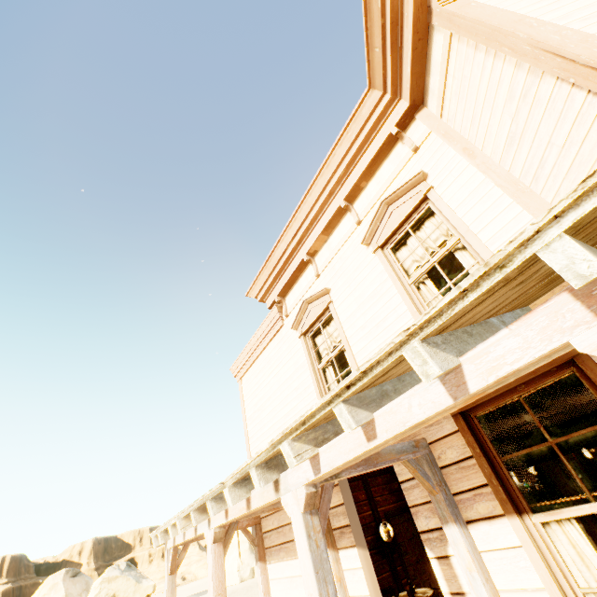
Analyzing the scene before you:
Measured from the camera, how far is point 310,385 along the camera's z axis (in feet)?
19.4

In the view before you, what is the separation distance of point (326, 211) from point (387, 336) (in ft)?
9.28

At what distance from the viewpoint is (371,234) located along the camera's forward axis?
497 centimetres

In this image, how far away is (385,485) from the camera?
8930mm

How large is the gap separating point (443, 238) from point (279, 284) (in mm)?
3954

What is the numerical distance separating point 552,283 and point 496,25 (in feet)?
8.23

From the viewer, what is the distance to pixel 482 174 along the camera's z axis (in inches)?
142

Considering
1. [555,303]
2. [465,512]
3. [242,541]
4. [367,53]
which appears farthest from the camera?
[242,541]

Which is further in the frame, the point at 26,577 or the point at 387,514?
the point at 26,577

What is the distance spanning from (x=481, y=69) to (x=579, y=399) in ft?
11.5

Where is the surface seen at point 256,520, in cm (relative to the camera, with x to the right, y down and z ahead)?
(-93, 500, 671)

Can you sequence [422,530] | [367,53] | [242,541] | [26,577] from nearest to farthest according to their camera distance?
[422,530]
[367,53]
[242,541]
[26,577]

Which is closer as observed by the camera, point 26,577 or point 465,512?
point 465,512

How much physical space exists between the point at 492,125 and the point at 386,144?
181cm

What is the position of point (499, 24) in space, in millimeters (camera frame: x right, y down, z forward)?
(1897, -2583, 2816)

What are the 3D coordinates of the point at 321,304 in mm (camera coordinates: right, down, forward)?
(458, 122, 5988)

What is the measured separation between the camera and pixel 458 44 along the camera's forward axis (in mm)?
3406

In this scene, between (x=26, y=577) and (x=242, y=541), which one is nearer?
(x=242, y=541)

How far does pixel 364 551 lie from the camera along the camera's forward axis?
14.4ft

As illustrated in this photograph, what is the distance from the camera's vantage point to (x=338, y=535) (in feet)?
15.5

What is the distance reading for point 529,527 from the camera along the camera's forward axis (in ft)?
9.14

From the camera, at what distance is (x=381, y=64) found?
443 centimetres

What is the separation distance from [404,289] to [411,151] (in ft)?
7.01
